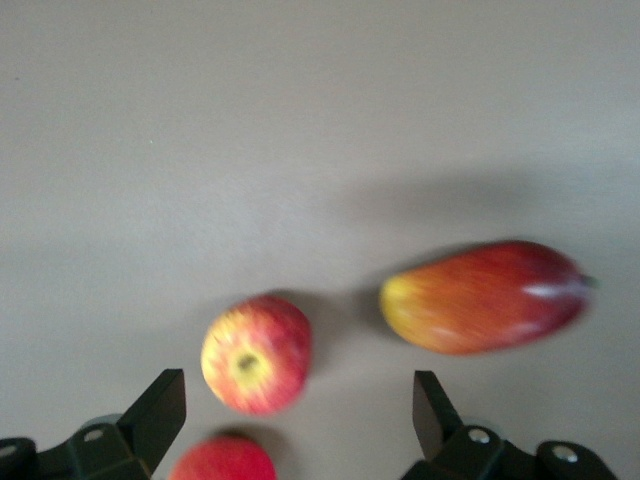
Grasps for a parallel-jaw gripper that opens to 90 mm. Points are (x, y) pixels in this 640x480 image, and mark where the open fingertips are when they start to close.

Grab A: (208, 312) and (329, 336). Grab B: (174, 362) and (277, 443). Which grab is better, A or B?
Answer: A

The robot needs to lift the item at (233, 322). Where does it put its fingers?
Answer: [[212, 308], [319, 389]]

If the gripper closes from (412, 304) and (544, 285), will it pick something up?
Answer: No

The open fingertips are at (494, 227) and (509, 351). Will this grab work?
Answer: Yes

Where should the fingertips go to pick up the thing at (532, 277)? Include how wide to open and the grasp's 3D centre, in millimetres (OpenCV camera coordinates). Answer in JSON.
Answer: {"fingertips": [[462, 232], [491, 356]], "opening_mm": 84, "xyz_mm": [99, 33, 249]}

